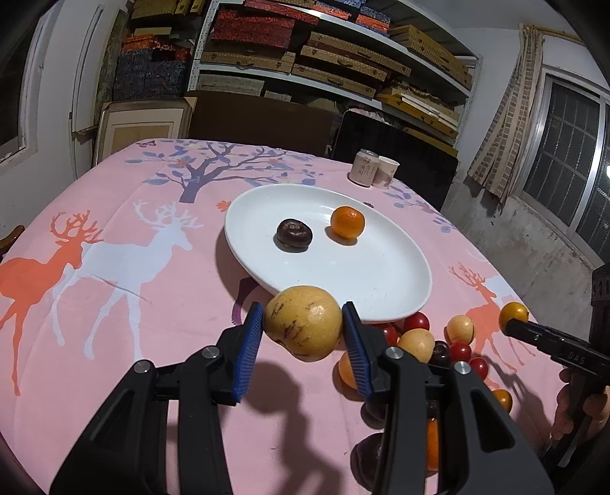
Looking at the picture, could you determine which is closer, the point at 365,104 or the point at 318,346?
the point at 318,346

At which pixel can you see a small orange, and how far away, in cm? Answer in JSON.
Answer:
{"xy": [347, 222], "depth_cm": 29.6}

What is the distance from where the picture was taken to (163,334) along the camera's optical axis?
14.9 centimetres

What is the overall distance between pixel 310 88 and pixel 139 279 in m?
1.467

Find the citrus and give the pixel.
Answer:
[513, 313]

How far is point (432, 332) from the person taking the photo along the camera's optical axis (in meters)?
0.227

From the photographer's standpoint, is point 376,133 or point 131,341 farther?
point 376,133

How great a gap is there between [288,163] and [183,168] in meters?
0.262

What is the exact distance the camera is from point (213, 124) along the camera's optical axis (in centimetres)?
113.0

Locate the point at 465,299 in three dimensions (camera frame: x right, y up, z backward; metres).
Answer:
(0.257, -0.076, -0.295)

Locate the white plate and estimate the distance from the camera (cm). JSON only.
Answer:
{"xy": [381, 274], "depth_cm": 27.8}

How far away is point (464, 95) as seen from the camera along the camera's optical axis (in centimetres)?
119.5

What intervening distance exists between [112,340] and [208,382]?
13.0 cm

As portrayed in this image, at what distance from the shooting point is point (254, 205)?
299 mm

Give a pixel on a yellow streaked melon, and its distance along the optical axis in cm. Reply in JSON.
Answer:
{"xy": [303, 323], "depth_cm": 10.2}

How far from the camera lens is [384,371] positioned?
0.072 m

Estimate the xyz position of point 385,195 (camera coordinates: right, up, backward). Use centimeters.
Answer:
(22.1, 14.4, -57.5)

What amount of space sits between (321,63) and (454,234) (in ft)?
4.066

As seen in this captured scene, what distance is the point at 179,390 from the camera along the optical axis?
2.21 inches

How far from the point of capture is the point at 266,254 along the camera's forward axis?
251 millimetres

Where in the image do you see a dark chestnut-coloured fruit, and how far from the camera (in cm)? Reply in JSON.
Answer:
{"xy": [294, 233], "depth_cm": 26.1}

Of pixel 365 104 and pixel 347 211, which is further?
pixel 365 104
